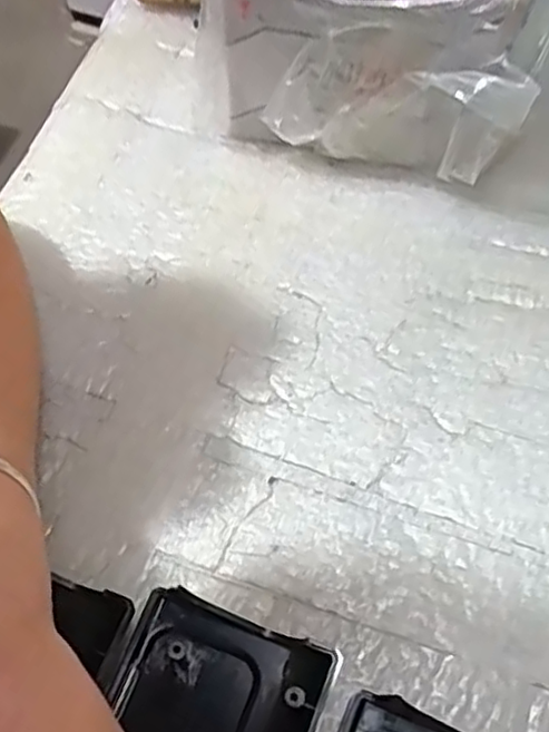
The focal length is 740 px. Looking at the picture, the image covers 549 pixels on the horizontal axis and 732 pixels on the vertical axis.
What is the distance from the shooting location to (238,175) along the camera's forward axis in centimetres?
35.9

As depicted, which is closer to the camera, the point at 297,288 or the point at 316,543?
the point at 316,543

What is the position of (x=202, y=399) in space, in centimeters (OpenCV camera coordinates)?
(-2.9, 1.4, 29.8)

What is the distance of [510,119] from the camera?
0.997ft

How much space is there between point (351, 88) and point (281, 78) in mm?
30

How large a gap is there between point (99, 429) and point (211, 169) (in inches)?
5.49

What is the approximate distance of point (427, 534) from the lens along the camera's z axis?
0.893 feet

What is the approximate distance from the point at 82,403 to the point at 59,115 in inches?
6.58

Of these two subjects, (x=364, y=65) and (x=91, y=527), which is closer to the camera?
(x=91, y=527)

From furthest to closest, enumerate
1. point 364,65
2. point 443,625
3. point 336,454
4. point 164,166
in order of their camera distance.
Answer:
point 164,166 > point 364,65 > point 336,454 > point 443,625

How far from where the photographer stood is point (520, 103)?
0.305m

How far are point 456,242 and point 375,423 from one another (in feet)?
0.317

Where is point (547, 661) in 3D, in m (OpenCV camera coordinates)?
(0.091, 0.099, 0.249)

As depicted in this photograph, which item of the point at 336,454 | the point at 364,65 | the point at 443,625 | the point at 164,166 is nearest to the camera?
the point at 443,625

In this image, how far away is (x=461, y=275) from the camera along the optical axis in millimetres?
332

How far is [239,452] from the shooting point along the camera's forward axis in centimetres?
28.8

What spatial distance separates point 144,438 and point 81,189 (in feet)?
0.436

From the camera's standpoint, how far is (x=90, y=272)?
12.98 inches

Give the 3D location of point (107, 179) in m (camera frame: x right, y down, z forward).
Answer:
(-0.079, -0.086, 0.357)

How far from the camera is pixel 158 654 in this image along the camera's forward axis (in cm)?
24.5

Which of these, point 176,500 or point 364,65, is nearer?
point 176,500

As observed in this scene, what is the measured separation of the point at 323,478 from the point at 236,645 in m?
0.071

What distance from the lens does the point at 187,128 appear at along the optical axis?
37.7cm
